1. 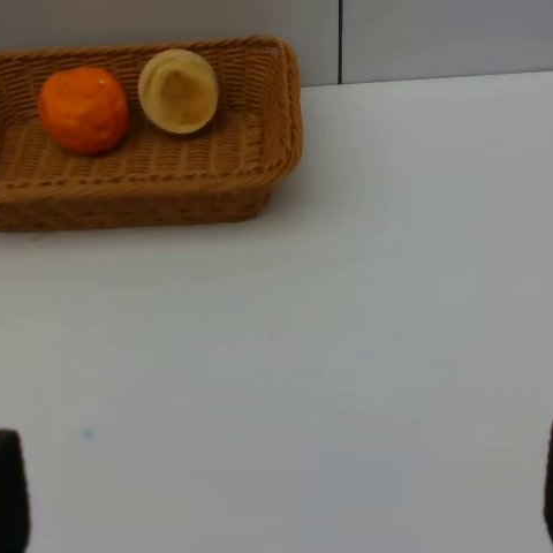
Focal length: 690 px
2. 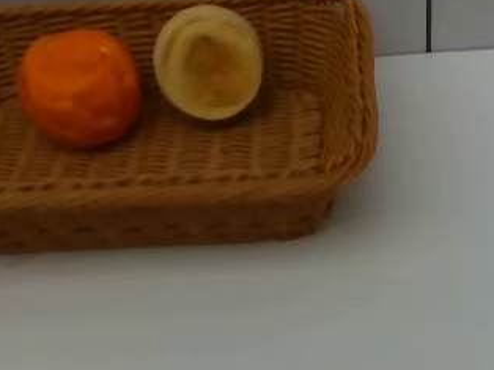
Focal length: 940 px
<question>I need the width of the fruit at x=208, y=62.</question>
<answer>6 centimetres.</answer>
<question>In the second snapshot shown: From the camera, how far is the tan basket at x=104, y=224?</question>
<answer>51 centimetres.</answer>
